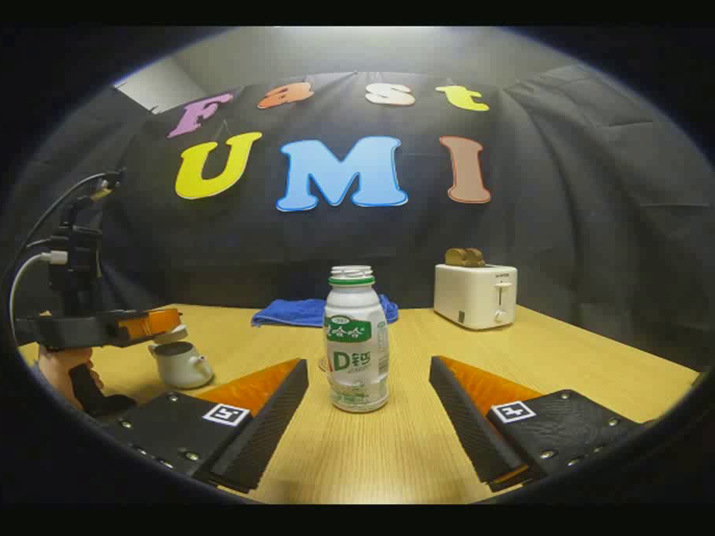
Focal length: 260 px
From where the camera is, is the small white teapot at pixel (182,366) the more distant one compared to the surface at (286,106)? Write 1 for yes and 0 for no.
0

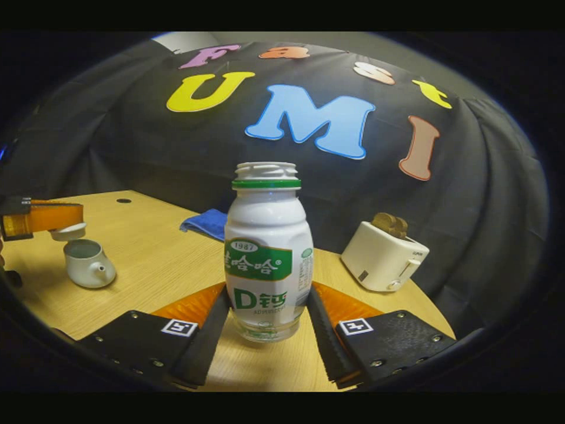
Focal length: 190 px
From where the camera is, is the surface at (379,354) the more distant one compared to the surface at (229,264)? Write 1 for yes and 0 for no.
0

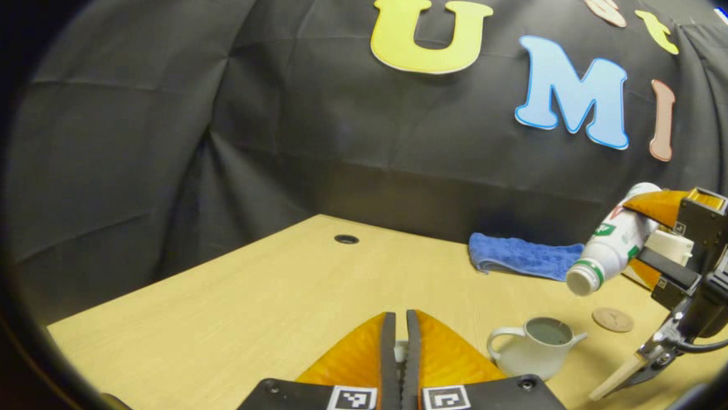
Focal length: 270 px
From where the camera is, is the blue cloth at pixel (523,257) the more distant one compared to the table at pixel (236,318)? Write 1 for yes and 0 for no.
1

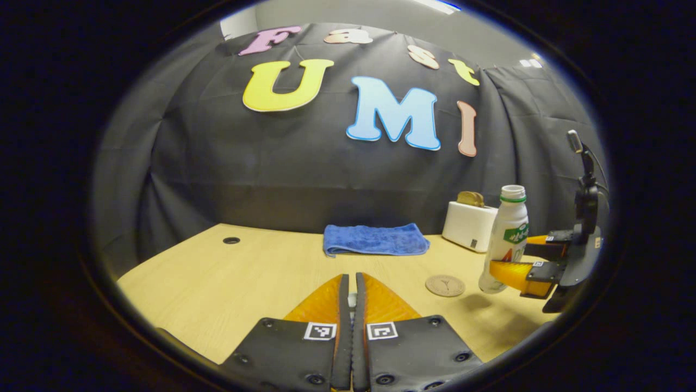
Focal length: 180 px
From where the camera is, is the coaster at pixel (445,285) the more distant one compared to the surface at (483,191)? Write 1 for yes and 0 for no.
0

